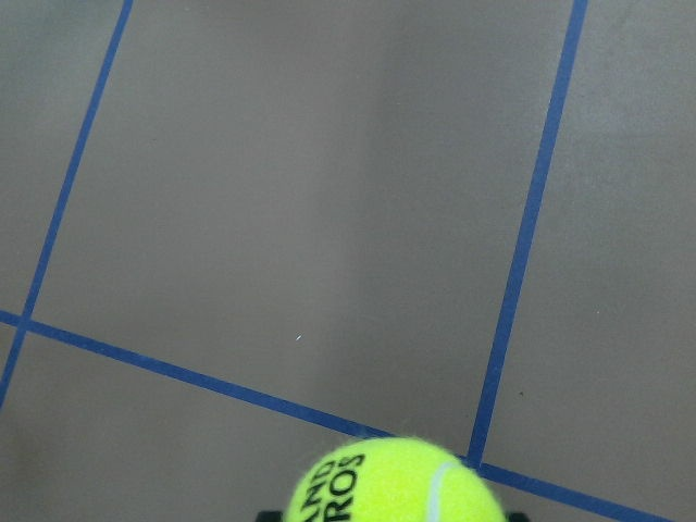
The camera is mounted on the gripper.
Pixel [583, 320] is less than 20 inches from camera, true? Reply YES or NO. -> YES
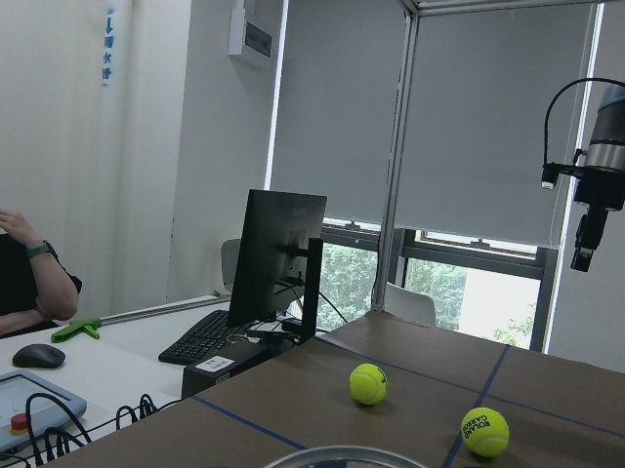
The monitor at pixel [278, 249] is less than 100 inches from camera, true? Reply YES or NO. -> YES
